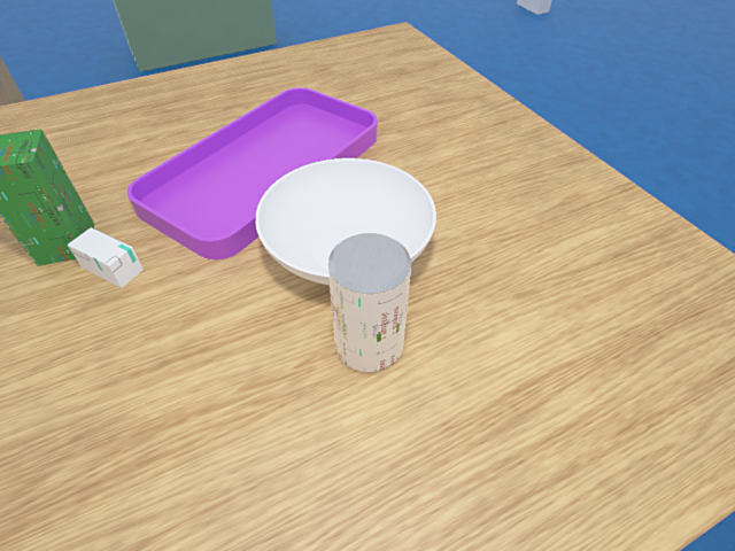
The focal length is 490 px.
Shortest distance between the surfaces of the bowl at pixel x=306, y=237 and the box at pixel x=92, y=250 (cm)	13.5
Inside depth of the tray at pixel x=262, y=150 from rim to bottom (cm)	2.5
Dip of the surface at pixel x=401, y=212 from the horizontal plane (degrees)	42
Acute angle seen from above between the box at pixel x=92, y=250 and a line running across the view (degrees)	29
